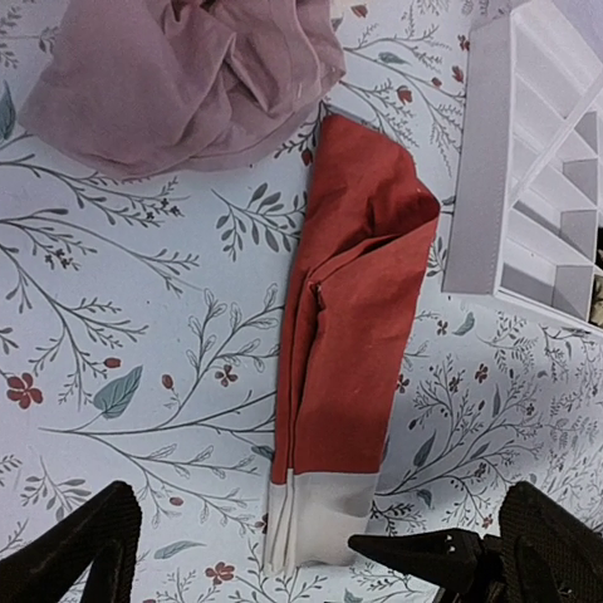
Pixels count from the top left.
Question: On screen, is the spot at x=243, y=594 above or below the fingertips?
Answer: In the photo, the spot at x=243, y=594 is below the fingertips.

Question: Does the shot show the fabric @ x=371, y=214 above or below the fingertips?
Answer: The fabric @ x=371, y=214 appears above the fingertips in the shot.

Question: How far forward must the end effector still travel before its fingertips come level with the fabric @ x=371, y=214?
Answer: About 0.191 m, forward only.

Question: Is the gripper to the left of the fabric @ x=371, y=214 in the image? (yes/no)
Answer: yes

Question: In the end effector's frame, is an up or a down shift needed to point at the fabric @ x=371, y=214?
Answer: Move the gripper up.

